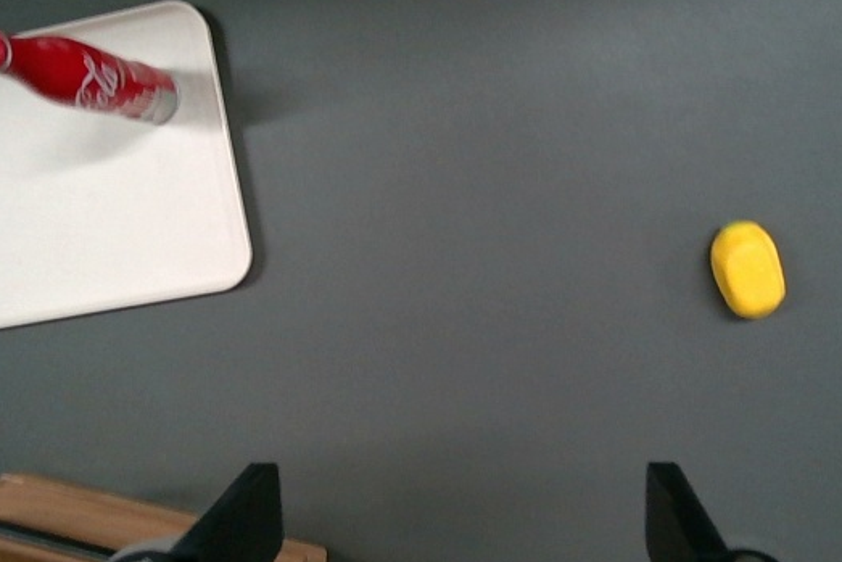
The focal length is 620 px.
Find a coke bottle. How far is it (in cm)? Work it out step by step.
Location: (82, 76)
Edges: (62, 104), (82, 42)
Size in pixels = sqrt((82 - 62)^2 + (104 - 42)^2) = 65 px
True size ≈ 5.0 cm
Distance = focal length * true size / size in pixels = 620 * 5.0 / 65 = 47.7 cm
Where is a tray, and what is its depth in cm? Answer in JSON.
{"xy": [103, 223], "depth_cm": 58.6}
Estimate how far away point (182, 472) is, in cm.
60.8
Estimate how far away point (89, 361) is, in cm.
60.2
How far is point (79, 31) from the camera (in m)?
0.571
